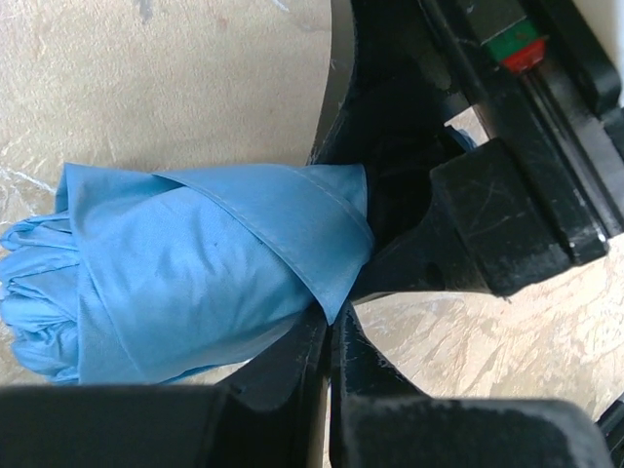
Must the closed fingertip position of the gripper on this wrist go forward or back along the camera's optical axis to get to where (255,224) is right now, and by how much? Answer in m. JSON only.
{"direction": "back", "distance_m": 0.030}

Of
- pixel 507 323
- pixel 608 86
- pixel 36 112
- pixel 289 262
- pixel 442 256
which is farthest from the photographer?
pixel 507 323

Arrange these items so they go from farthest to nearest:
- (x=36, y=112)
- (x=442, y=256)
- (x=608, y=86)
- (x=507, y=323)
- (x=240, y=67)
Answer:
(x=507, y=323) > (x=240, y=67) > (x=36, y=112) > (x=442, y=256) > (x=608, y=86)

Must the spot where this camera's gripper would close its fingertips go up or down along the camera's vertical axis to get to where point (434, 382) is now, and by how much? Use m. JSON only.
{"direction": "down", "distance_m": 0.057}

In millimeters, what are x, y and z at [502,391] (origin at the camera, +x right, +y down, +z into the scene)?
(120, 99, 251)

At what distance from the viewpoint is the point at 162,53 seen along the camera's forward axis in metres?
0.161

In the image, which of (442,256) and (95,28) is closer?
(442,256)

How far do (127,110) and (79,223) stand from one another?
0.205 ft

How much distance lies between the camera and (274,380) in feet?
0.257

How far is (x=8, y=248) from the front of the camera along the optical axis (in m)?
0.116

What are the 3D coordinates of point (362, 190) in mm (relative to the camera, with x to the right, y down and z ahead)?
(17, -14, 138)

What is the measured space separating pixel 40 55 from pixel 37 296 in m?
0.085

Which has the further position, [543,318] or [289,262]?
[543,318]

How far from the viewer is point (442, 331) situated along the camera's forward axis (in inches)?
8.93

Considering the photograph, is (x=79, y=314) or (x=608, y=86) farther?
(x=79, y=314)

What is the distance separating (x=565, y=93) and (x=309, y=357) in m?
0.069

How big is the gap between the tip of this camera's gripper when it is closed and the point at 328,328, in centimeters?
3.5

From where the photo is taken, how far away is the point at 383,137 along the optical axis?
0.485 feet

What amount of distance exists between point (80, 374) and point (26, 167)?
0.257 feet

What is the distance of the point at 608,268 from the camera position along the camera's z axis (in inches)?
11.57

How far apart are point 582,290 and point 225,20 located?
0.928 ft

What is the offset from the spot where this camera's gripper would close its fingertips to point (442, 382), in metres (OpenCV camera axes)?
(0.066, 0.058, 0.081)

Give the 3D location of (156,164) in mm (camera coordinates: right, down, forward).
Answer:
(-57, -26, 162)

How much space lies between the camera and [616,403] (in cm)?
31.0

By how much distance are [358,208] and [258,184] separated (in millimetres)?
32

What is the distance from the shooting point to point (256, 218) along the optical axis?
119 millimetres

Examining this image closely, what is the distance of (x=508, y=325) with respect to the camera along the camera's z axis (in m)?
0.250
